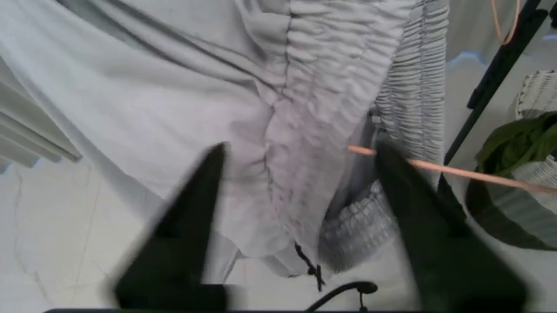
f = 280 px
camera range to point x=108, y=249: 133 centimeters
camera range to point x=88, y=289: 126 centimeters
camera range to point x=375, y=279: 106 centimeters
